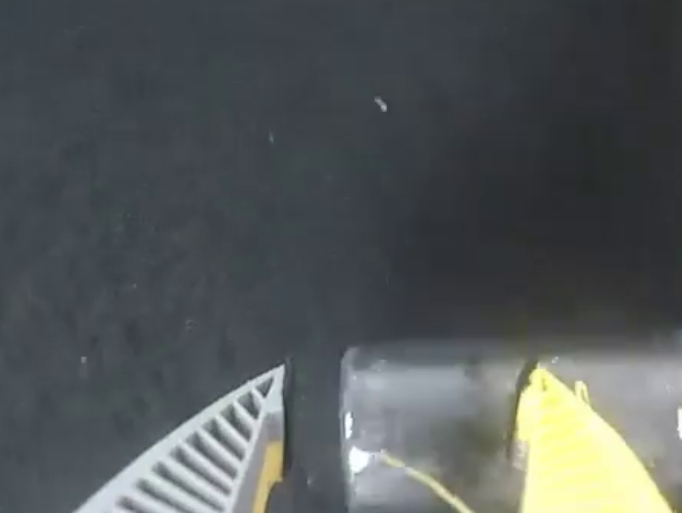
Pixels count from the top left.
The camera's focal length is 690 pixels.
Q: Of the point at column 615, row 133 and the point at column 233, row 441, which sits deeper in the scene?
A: The point at column 615, row 133
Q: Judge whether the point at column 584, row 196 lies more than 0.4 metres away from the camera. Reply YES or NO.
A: NO
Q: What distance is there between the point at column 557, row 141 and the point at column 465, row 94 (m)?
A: 0.030 metres
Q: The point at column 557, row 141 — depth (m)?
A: 0.201 metres
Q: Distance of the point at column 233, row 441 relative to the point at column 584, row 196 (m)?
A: 0.131 metres
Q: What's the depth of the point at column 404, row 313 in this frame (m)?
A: 0.198 metres
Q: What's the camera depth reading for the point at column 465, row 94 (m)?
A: 0.208 metres
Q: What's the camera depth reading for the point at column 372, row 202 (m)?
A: 0.206 metres
